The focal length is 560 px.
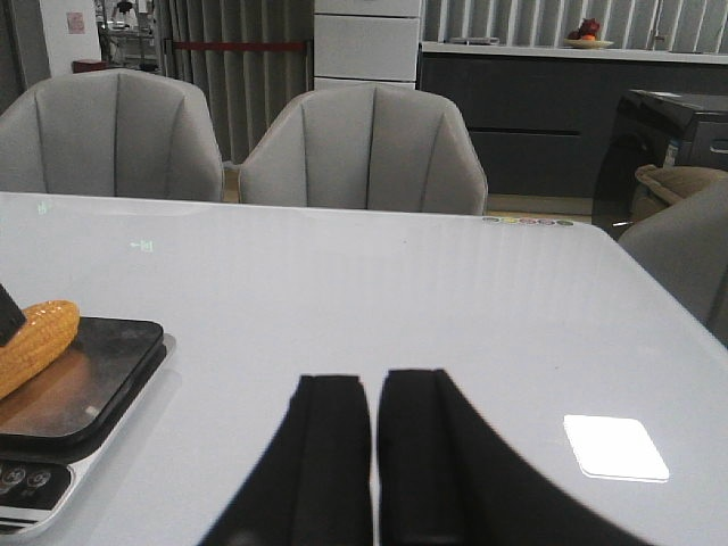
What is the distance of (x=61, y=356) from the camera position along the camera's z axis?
41.0cm

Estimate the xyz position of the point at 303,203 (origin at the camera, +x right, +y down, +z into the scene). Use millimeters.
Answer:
(-118, -117, 1150)

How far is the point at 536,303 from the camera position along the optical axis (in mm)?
604

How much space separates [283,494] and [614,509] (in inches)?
13.34

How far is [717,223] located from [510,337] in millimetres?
385

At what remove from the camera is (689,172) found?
1511mm

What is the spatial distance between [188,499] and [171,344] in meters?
0.17

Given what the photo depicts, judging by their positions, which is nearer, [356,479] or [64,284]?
[356,479]

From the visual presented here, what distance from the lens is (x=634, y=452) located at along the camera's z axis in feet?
1.29

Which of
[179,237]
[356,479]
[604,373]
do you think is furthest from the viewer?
[179,237]

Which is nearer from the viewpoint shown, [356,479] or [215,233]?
[356,479]

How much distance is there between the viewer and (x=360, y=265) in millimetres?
684

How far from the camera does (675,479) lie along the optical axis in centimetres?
37.2

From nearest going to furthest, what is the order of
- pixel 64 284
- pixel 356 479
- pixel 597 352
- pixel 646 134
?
pixel 356 479, pixel 597 352, pixel 64 284, pixel 646 134

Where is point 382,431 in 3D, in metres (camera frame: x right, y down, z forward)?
(0.004, 0.030, 0.098)

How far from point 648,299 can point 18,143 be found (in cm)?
112.6

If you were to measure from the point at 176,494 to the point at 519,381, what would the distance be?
0.908ft

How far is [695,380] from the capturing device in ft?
1.57

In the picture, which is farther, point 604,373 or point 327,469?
point 604,373

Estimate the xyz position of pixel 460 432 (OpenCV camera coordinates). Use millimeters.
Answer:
(16, 27, 89)

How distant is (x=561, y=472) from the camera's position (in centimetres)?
37.4

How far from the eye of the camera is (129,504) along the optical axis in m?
0.34

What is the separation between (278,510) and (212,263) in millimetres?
626
